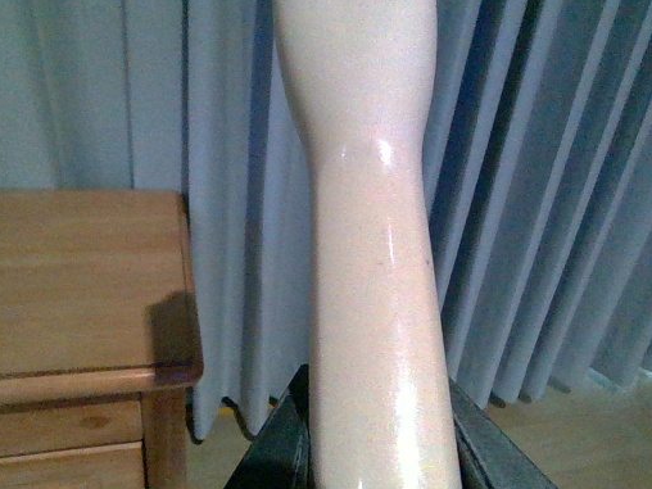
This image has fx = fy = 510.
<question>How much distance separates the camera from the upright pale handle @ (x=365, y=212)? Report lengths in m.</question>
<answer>0.090m.</answer>
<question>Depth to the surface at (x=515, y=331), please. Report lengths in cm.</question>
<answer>112.7cm.</answer>
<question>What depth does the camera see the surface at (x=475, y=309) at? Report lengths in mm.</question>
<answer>1079mm.</answer>
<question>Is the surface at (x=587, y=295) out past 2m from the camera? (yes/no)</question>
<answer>No.</answer>
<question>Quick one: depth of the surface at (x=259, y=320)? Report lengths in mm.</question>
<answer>904mm.</answer>
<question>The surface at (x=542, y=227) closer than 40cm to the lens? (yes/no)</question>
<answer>No.</answer>
